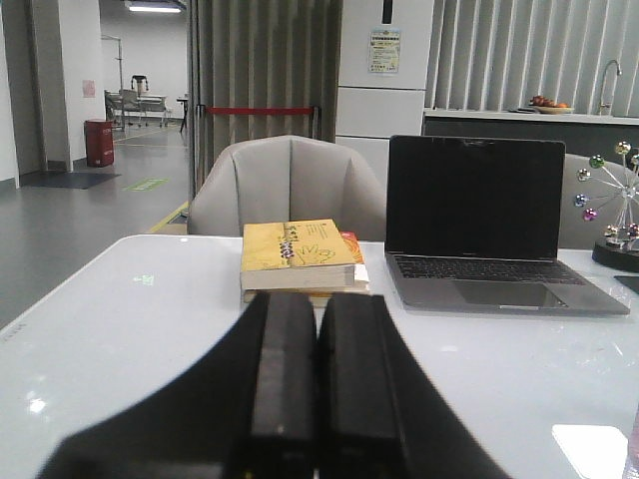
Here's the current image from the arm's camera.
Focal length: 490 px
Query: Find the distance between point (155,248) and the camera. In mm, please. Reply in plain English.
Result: The camera is separated from point (155,248) by 860 millimeters.
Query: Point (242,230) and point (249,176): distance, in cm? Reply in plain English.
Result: The distance of point (242,230) from point (249,176) is about 13.3 centimeters.
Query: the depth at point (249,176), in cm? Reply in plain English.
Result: The depth of point (249,176) is 119.2 centimeters.
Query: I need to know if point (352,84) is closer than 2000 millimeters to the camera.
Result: no
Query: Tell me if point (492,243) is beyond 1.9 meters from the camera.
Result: no
